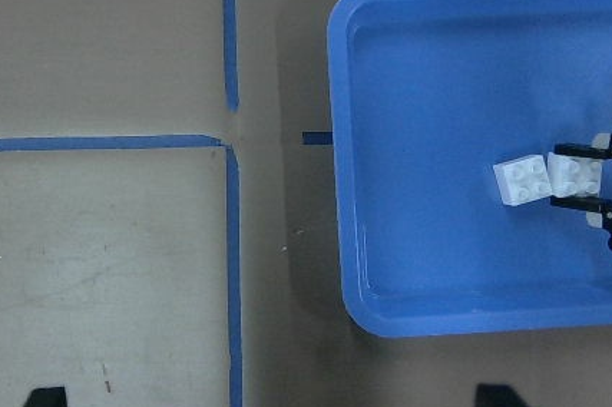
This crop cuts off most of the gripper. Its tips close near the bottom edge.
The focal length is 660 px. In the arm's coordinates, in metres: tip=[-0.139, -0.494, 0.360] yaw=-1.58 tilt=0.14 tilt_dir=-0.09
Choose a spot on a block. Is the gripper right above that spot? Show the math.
Block: at (523, 181)
Where the gripper would land: (238, 238)
Gap right in the image ≈ 0.219 m
Gap up in the image ≈ 0.042 m
Image right, in the arm's axes = (cos(yaw), sin(yaw)) = (cos(-1.58), sin(-1.58)) = (-0.009, -1.000)
Image up, in the arm's axes = (-sin(yaw), cos(yaw)) = (1.000, -0.009)
Move = gap right × image right + gap up × image up = 0.219 × (-0.009, -1.000) + 0.042 × (1.000, -0.009) = (0.040, -0.219) m
Goal = tip + move = (-0.139, -0.494) + (0.040, -0.219) = (-0.099, -0.713) m
Length of the move = √(0.040² + (-0.219)²) = 0.223 m
Lined up (within 0.02 m)? 0.223 ≥ 0.02, so no
